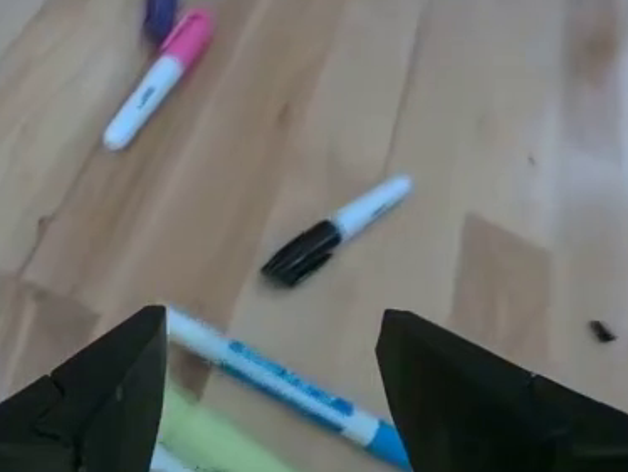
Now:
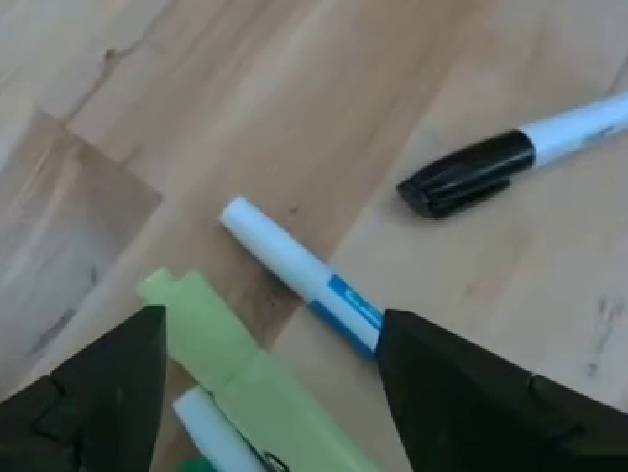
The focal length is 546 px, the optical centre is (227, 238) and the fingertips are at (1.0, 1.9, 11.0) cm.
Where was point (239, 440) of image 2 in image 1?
out of view
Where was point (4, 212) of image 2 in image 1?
out of view
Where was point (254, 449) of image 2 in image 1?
out of view
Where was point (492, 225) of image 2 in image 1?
[329, 283]
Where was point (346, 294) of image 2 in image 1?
[244, 352]
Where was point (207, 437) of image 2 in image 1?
out of view
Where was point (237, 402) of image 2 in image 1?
[185, 444]
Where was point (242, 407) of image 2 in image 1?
[190, 448]
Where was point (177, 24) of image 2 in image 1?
[85, 190]
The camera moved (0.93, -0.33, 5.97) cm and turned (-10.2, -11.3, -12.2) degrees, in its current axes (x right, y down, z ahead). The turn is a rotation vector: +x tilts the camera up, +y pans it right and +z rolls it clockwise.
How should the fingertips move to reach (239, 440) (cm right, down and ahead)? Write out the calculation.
Match in image 1: out of view, so can't triangulate
Depth ~ 12.2 cm
Right of the camera = (x - centre x) * depth / focal length = (239 - 227) * 12.2 / 546 = 0.3 cm
Down from the camera = (y - centre y) * depth / focal length = (440 - 238) * 12.2 / 546 = 4.5 cm
From the fingertips = (right, down, depth) - fingertips = (0.3, 4.5, 12.2) - (1.0, 1.9, 11.0) = (-0.7, 2.6, 1.2) cm
Between the fingers? no
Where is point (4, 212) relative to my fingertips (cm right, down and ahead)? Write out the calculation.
Match in image 1: out of view, so can't triangulate
Depth ~ 13.4 cm
Right of the camera = (x - centre x) * depth / focal length = (4 - 227) * 13.4 / 546 = -5.5 cm
Down from the camera = (y - centre y) * depth / focal length = (212 - 238) * 13.4 / 546 = -0.6 cm
From the fingertips = (right, down, depth) - fingertips = (-5.5, -0.6, 13.4) - (1.0, 1.9, 11.0) = (-6.5, -2.5, 2.4) cm
Between the fingers? no
